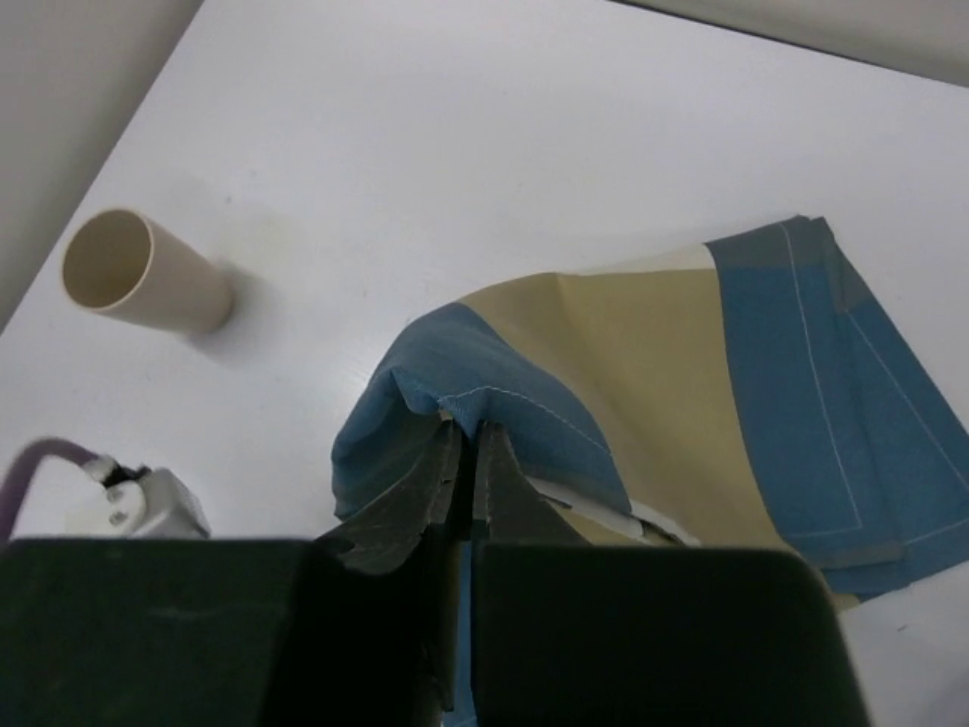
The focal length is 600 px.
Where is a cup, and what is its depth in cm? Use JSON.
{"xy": [115, 271], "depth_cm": 44.6}
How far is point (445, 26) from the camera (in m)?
0.523
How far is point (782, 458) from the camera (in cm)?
37.5
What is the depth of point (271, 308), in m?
0.493
